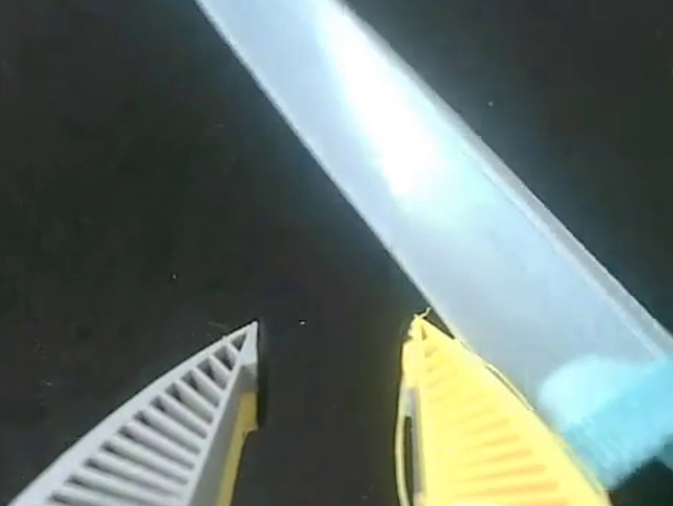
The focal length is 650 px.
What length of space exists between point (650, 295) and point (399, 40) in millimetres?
155

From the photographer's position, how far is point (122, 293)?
0.770 ft

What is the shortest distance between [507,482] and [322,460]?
0.125 m

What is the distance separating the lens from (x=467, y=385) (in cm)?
10.6

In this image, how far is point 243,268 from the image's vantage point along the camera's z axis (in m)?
0.238

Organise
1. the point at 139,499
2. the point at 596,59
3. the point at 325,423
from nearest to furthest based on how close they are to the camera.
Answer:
the point at 139,499 → the point at 325,423 → the point at 596,59

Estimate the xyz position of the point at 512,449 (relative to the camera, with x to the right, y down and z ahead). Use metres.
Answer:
(0.024, 0.027, 0.091)

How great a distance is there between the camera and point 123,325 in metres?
0.229

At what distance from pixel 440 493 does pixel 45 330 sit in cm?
18.4

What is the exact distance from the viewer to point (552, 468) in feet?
0.284

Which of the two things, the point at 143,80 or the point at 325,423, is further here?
the point at 143,80

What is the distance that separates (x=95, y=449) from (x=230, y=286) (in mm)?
146

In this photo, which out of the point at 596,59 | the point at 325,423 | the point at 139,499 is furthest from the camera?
the point at 596,59

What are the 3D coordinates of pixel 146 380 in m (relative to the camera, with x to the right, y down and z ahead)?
(-0.063, 0.042, 0.218)

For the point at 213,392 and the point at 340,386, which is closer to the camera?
the point at 213,392

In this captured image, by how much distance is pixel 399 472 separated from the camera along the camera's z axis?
0.199 metres

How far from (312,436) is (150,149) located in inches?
5.42

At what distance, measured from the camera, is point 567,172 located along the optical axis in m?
0.255

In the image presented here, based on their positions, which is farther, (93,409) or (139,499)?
(93,409)

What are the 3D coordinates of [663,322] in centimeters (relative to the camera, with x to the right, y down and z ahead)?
(11.0, 2.3, 22.2)

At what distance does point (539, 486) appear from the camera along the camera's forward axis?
0.275ft

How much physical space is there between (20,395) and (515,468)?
183 millimetres

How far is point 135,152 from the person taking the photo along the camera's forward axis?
26.8 cm
